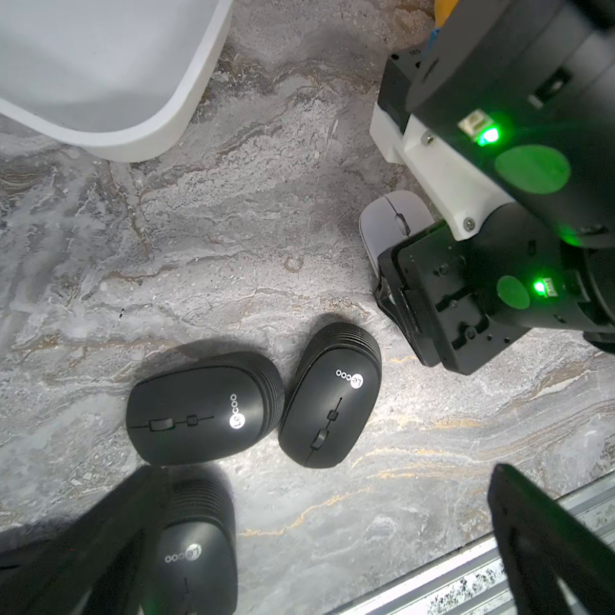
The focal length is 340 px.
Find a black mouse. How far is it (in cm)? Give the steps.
Pixel: (337, 376)
Edges: (295, 383), (371, 411)
Apparent span = √((371 − 295)² + (411 − 383)²) = 81 px
Physical span ≈ 5.6 cm
Depth = focal length × physical span ÷ apparent span = 340 × 5.6 ÷ 81 = 23.5 cm
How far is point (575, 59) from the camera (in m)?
0.072
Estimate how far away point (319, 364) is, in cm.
22.9
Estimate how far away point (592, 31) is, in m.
0.069
